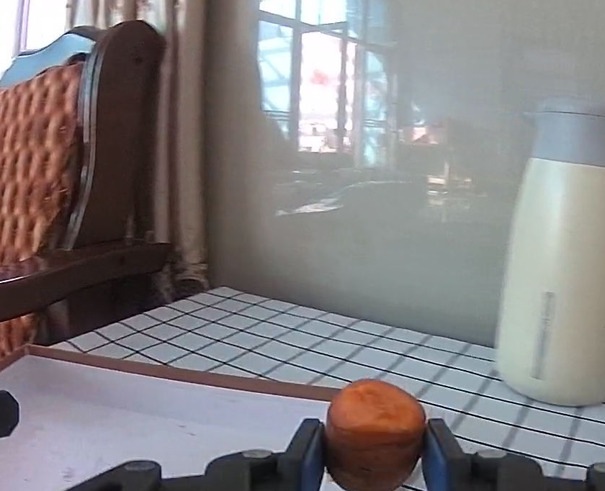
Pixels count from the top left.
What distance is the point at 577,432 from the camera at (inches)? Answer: 15.1 in from the camera.
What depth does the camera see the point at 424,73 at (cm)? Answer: Depth: 61.4 cm.
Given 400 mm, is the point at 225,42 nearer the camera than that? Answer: No.
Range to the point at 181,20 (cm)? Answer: Maybe 75.9 cm.
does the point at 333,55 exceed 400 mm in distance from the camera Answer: Yes.
